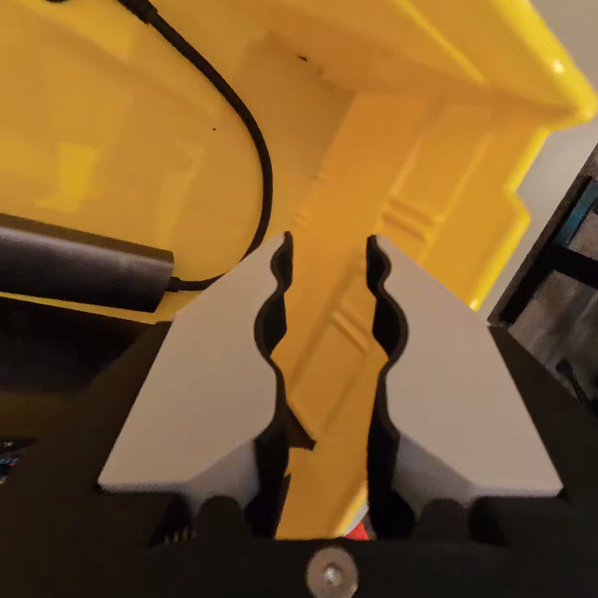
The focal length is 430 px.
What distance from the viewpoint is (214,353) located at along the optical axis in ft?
0.288

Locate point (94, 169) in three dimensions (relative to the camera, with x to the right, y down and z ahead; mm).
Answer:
(-73, -47, 160)

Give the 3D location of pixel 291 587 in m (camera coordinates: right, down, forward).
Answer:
(-0.001, 0.033, 0.050)

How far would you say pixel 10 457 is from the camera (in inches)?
6.73

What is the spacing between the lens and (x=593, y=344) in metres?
1.940

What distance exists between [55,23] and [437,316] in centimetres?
14.6

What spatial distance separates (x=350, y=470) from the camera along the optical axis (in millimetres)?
154

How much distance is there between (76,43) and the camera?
5.54 inches

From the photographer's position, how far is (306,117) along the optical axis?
7.20 inches

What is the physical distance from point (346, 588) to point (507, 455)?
32 millimetres

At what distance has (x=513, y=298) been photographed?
148.3 cm

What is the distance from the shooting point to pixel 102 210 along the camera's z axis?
0.168 m

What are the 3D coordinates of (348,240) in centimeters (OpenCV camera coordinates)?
(2.1, -2.4, 17.4)

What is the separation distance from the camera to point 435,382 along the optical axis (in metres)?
0.079
